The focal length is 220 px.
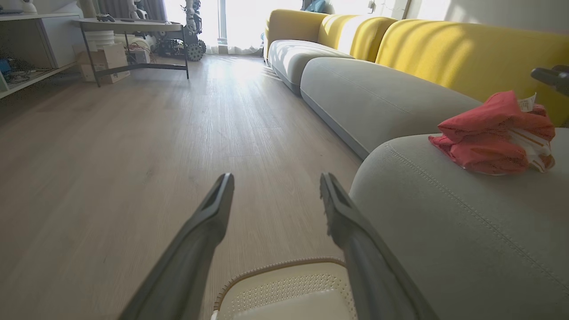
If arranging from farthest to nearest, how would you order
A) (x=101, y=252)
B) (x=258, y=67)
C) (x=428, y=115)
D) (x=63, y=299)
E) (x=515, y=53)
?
(x=258, y=67) > (x=515, y=53) > (x=428, y=115) > (x=101, y=252) > (x=63, y=299)

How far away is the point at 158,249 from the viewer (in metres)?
0.609

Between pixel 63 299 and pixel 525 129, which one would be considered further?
pixel 63 299

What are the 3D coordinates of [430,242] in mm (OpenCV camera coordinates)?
(285, 172, 408)

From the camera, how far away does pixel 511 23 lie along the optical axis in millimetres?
1084

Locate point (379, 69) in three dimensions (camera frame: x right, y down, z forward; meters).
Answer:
(0.561, -0.488, 1.247)

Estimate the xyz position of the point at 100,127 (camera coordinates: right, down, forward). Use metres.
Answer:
(-1.007, -0.143, 1.176)

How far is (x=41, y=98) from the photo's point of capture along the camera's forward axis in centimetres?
145.0

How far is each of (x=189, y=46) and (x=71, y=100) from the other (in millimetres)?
1677

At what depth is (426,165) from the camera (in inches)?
18.22

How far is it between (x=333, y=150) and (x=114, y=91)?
1.736 meters

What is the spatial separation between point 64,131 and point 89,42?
94.5 cm

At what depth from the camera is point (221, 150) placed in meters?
1.079

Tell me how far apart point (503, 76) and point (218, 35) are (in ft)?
11.641

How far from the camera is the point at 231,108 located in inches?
61.21

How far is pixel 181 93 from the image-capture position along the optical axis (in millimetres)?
1752

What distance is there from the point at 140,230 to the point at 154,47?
3088mm

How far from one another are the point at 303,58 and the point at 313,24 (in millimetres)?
1191

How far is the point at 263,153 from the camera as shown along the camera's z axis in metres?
1.087

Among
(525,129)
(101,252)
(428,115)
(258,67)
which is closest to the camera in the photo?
(525,129)

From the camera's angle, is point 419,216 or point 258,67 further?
point 258,67

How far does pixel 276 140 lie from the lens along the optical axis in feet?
3.974

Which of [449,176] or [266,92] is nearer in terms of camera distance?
[449,176]
